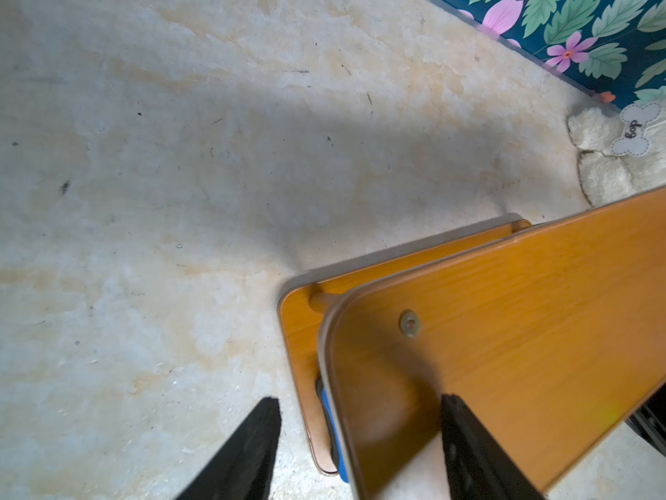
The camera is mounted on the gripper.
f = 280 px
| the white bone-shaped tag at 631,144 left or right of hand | right |
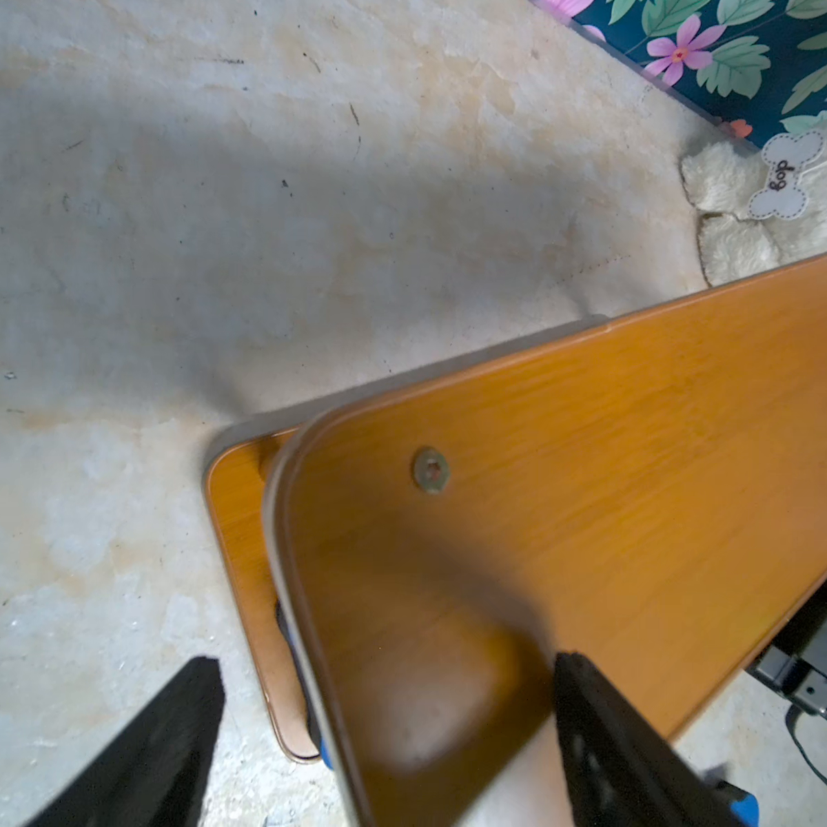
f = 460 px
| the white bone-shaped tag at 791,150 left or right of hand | right |
